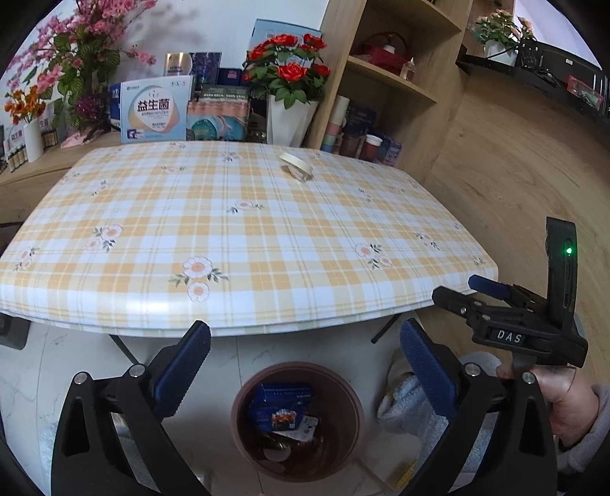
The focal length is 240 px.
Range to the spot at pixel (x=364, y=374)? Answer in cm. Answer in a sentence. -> In this image, the depth of the spot at pixel (x=364, y=374) is roughly 72.4 cm.
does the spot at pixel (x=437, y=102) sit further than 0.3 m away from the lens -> yes
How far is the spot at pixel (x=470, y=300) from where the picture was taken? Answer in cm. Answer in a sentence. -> Seen from the camera, the spot at pixel (x=470, y=300) lies at a depth of 15.3 cm.
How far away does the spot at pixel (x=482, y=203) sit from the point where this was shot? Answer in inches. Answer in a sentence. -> The spot at pixel (x=482, y=203) appears at a camera distance of 25.8 in.
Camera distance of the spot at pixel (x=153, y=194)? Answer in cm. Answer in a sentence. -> The depth of the spot at pixel (x=153, y=194) is 36.6 cm.
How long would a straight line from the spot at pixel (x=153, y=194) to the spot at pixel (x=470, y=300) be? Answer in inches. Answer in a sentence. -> Between the spot at pixel (x=153, y=194) and the spot at pixel (x=470, y=300), the distance is 19.4 in.
